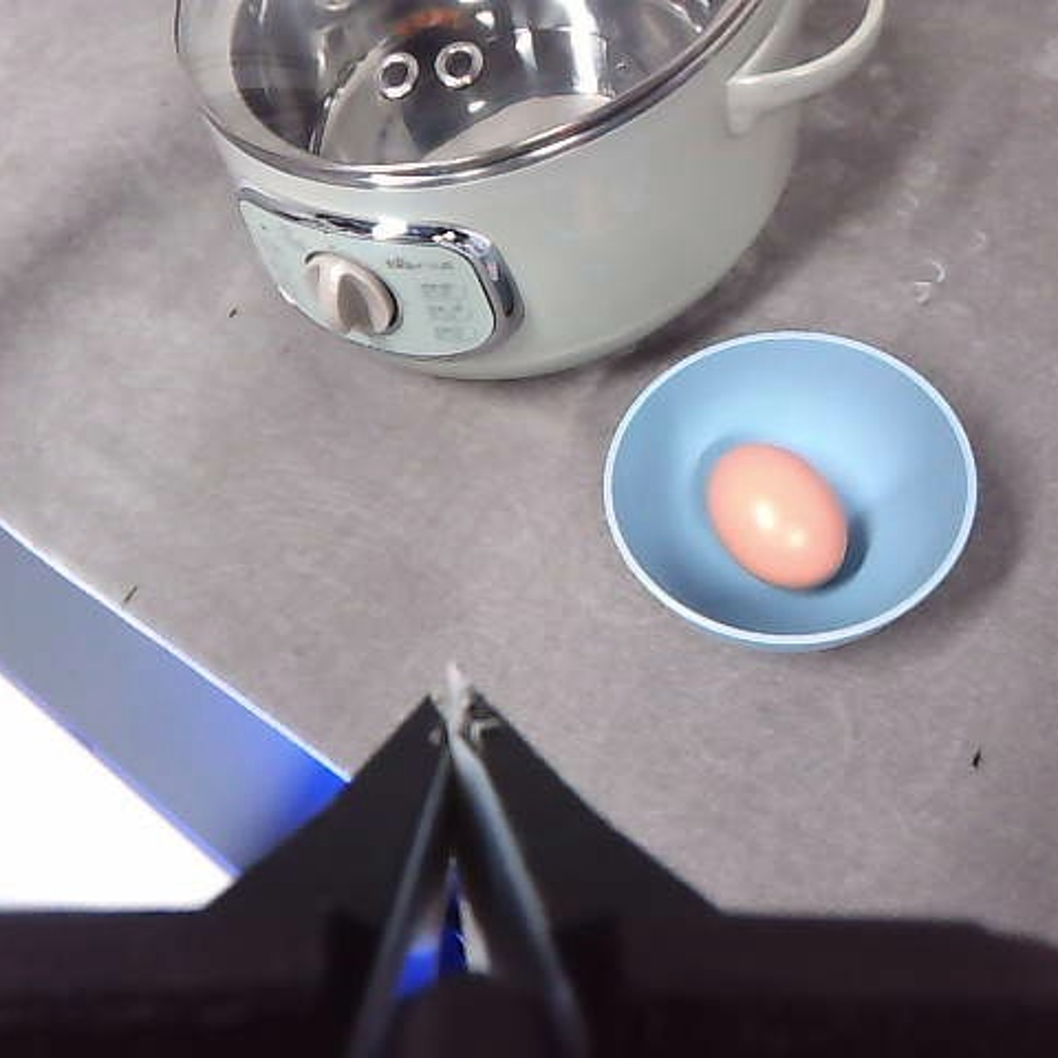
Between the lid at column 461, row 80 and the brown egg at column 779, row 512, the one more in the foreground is the brown egg.
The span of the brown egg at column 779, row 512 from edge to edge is 59 mm.
